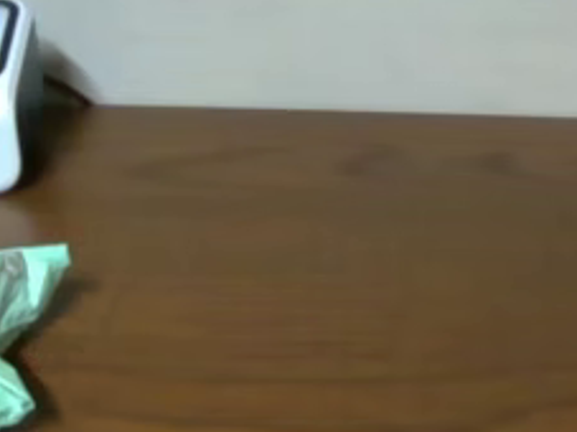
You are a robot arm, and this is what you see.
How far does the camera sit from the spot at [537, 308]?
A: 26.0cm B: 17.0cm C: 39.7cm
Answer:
C
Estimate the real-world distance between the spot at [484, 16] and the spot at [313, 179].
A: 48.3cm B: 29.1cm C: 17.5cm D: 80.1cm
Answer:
C
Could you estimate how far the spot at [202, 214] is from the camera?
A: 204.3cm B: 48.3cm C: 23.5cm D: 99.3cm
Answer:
B
